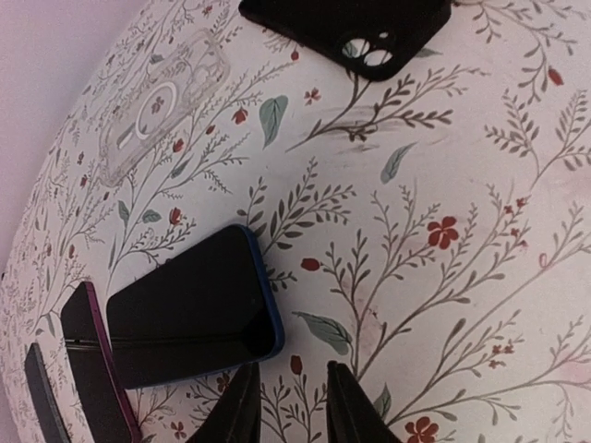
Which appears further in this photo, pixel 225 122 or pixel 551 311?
pixel 225 122

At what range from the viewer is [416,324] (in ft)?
0.39

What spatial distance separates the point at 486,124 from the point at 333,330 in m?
0.12

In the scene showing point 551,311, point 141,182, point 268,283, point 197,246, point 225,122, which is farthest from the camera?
point 141,182

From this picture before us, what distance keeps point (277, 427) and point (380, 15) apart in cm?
23.5

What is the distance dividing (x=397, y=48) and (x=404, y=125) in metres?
0.05

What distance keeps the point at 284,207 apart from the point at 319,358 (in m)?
0.08

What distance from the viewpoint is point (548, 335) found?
0.09m

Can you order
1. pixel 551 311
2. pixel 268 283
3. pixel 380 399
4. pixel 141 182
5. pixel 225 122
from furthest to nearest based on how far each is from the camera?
pixel 141 182, pixel 225 122, pixel 268 283, pixel 380 399, pixel 551 311

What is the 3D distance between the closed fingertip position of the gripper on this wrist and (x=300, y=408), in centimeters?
5.6

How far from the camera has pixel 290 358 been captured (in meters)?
0.14

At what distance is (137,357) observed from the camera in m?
0.18

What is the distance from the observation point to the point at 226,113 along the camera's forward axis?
19.7cm

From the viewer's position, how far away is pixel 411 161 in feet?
0.45

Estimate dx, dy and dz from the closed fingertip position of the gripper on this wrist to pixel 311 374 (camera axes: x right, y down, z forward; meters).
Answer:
(0.009, 0.021, 0.041)

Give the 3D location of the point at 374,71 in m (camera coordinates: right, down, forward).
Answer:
(0.043, -0.077, 0.150)

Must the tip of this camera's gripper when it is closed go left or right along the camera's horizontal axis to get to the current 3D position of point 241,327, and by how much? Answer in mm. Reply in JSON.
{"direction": "left", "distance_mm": 25}

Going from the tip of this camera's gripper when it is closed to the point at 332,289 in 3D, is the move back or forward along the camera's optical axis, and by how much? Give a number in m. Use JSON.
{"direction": "forward", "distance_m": 0.047}

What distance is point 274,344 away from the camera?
0.444 ft

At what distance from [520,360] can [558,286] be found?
0.03m

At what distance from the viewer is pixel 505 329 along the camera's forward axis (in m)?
0.10

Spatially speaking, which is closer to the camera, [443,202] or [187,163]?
[443,202]

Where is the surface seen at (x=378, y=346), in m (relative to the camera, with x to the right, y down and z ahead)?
(0.037, 0.055, 0.125)

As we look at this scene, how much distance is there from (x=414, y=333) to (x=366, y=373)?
0.03 m

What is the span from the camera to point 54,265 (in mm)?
283

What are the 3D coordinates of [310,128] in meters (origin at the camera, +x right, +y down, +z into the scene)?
(0.010, -0.048, 0.165)

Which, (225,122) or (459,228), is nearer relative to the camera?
(459,228)
